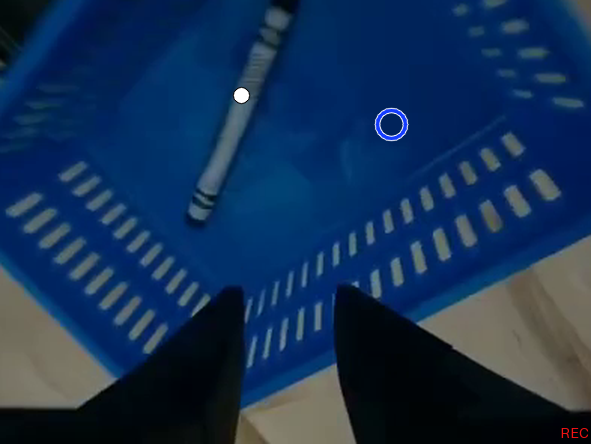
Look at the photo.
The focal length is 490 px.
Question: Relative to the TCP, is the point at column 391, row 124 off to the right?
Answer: Yes.

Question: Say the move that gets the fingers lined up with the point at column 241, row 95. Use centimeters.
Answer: Shift it 1.2 cm left and 3.7 cm up.

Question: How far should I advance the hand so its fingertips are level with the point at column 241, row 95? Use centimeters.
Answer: Looks like 6.8 cm.

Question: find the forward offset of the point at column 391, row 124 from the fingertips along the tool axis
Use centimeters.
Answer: Around 6.1 cm to go.

